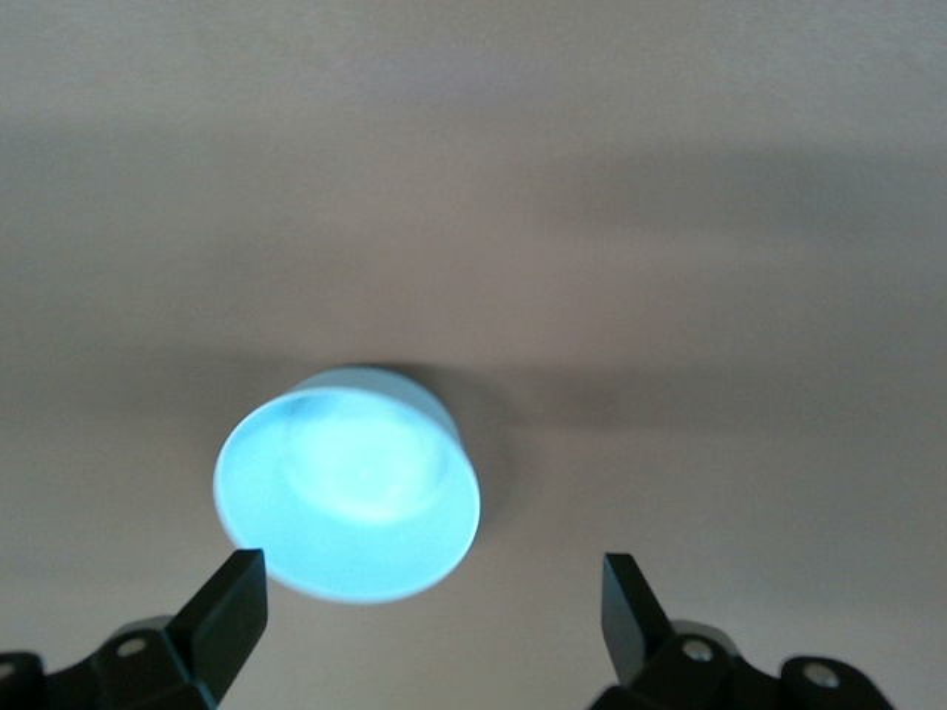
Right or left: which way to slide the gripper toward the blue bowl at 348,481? Left
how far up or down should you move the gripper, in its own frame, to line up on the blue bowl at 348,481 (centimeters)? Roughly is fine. Down by 2 centimeters
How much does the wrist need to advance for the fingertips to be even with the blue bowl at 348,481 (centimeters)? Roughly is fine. About 14 centimeters
